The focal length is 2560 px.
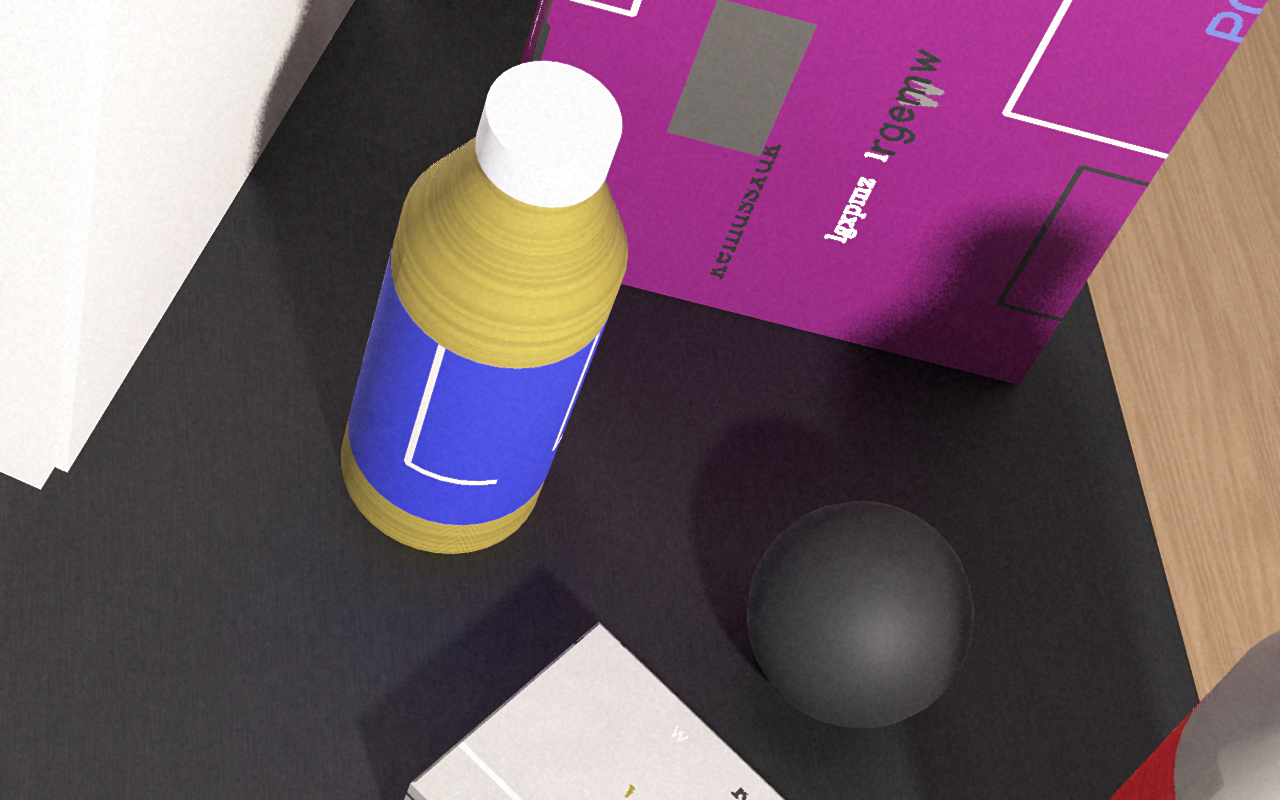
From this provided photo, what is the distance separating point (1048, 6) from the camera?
0.605 m

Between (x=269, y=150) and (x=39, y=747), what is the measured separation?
19.1 centimetres

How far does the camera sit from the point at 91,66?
0.516 metres

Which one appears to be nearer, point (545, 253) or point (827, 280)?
point (545, 253)

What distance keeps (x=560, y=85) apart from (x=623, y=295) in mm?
163

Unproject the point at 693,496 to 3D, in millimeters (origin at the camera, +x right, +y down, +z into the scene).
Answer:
(14, 26, 684)

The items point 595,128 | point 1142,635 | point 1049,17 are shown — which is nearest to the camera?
point 595,128

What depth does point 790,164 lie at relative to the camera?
0.664m

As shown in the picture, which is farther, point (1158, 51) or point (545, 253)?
point (1158, 51)

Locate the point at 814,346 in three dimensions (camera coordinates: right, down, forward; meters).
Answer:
(0.049, -0.015, 0.720)

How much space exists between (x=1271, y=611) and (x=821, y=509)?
109.6 centimetres

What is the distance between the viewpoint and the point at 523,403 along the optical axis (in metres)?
0.600

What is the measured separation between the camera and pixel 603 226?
1.880 feet

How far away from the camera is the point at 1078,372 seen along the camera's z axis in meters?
0.737

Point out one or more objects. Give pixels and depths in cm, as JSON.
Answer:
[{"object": "bottle", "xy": [489, 316], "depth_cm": 57.1}]

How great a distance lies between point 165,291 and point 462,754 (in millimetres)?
155

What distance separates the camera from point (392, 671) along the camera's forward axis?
63.5 cm

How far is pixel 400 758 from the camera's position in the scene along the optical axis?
2.044 ft
